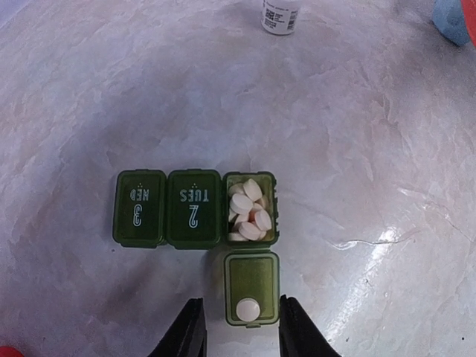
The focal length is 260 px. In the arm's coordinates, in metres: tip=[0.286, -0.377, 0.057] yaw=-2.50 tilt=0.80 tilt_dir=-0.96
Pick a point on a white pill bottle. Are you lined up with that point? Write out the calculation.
White pill bottle: pixel (280, 14)
Going straight down, the gripper lands at: (240, 300)
Gap right in the image ≈ 0.038 m
Gap up in the image ≈ 0.204 m
Image right, in the arm's axes = (cos(yaw), sin(yaw)) = (cos(-2.50), sin(-2.50)) = (-0.801, -0.598)
Image up, in the arm's axes = (-sin(yaw), cos(yaw)) = (0.598, -0.801)
Move = gap right * image right + gap up * image up = 0.038 * (-0.801, -0.598) + 0.204 * (0.598, -0.801) = (0.092, -0.186) m
Target = tip + move = (0.286, -0.377) + (0.092, -0.186) = (0.378, -0.563) m
Length of the move = sqrt(0.092^2 + (-0.186)^2) = 0.208 m
Lined up (within 0.02 m)? 0.208 >= 0.02, so no
